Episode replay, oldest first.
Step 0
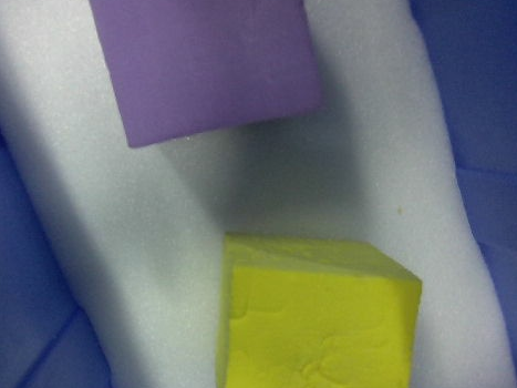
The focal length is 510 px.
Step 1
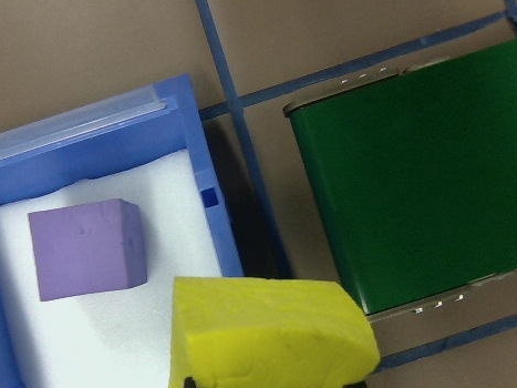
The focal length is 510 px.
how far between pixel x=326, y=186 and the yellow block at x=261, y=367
224 mm
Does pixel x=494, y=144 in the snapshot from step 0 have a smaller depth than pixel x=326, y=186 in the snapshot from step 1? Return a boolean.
true
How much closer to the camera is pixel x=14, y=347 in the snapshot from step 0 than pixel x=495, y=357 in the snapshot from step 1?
249 mm
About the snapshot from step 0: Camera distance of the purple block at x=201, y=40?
142 mm
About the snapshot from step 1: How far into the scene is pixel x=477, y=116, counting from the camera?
358 mm
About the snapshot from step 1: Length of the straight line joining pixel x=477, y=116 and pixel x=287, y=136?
141 mm
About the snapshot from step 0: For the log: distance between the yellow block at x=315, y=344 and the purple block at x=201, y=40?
96 mm
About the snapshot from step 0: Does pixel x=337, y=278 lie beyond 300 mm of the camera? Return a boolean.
false
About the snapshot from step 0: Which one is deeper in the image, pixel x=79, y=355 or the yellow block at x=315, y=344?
pixel x=79, y=355
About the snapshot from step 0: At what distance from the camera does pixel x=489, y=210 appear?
200 mm
